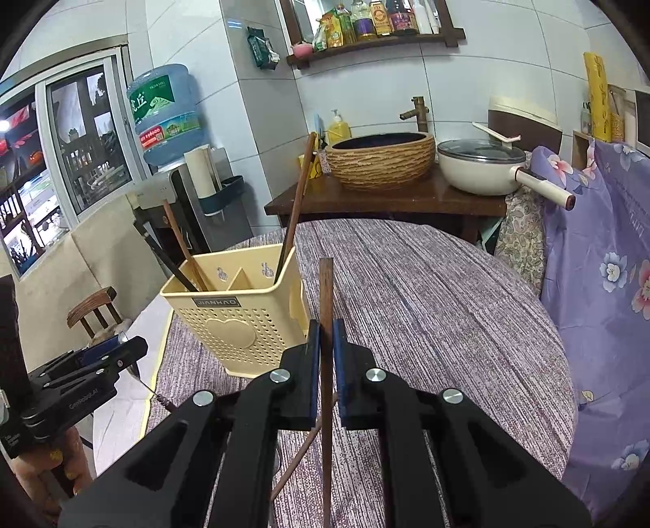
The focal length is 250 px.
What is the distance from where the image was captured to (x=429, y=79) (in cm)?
74.7

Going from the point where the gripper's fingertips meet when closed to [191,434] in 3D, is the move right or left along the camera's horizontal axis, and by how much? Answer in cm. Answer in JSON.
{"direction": "left", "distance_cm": 3.7}

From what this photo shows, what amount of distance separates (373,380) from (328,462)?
8.0 centimetres

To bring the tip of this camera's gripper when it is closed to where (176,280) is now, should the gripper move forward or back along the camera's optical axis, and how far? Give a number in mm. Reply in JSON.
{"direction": "forward", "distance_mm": 116}

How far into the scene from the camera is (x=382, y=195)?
718 millimetres

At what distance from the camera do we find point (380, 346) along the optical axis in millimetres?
300

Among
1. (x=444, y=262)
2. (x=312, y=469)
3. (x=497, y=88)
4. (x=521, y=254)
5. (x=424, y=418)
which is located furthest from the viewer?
(x=497, y=88)

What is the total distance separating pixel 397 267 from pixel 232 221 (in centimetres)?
75.0

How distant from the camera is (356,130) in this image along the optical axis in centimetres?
101.7

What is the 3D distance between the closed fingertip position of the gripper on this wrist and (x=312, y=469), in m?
0.18

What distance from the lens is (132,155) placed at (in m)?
0.78

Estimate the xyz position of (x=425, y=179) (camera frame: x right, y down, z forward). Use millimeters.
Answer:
(345, -285, 766)

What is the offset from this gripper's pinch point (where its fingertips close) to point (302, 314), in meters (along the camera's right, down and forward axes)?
(-0.024, 0.017, 0.127)

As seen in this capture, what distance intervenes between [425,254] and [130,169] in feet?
3.82

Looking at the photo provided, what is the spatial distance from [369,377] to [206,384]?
311mm

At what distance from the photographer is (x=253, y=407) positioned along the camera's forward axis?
6.1cm

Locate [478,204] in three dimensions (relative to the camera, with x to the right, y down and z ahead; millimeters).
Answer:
(419, -158, 571)

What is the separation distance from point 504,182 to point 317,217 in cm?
60.2

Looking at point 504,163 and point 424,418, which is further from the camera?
point 504,163

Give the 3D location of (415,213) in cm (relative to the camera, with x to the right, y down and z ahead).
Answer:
(25.9, -14.2, 66.4)

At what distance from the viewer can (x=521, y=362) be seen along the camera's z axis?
0.21 m

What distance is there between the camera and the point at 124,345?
0.488 ft

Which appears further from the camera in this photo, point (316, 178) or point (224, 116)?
point (316, 178)

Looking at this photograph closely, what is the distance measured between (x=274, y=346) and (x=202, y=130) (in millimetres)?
938

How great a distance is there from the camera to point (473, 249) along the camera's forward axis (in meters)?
0.41

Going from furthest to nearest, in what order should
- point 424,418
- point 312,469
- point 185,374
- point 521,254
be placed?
1. point 521,254
2. point 185,374
3. point 312,469
4. point 424,418

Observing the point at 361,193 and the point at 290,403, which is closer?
the point at 290,403
